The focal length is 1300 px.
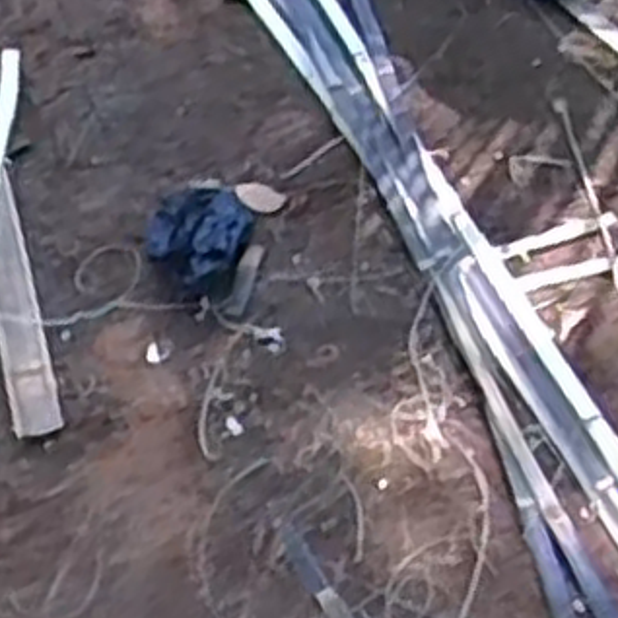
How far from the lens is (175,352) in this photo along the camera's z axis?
1924 millimetres

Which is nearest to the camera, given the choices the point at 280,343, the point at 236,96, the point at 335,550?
the point at 335,550

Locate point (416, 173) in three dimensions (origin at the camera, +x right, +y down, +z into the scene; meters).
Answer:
(0.178, -0.222, 2.126)

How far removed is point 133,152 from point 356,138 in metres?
0.389

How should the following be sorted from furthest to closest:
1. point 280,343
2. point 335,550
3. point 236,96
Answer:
point 236,96, point 280,343, point 335,550

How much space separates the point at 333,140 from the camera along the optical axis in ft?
7.131

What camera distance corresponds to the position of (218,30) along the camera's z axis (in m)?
2.418

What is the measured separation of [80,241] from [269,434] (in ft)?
1.630

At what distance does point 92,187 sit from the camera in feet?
7.184

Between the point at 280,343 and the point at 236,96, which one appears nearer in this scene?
the point at 280,343

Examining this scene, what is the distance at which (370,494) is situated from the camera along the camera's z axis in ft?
5.788

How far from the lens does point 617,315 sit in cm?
191.5

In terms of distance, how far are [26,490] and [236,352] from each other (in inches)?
13.71

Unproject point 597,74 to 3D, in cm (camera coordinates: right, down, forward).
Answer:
(51.1, -41.4, 225.6)

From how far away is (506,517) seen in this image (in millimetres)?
1692

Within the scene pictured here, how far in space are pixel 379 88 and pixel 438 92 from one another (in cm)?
10.4

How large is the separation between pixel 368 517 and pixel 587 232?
0.598 metres

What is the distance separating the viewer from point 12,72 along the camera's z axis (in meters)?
2.320

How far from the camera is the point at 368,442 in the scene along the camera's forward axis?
180.4 cm

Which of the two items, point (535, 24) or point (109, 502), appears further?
point (535, 24)

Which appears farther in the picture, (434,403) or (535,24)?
(535,24)

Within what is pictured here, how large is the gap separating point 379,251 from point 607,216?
368mm

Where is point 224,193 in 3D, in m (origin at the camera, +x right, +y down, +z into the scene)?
(-0.136, -0.188, 2.113)
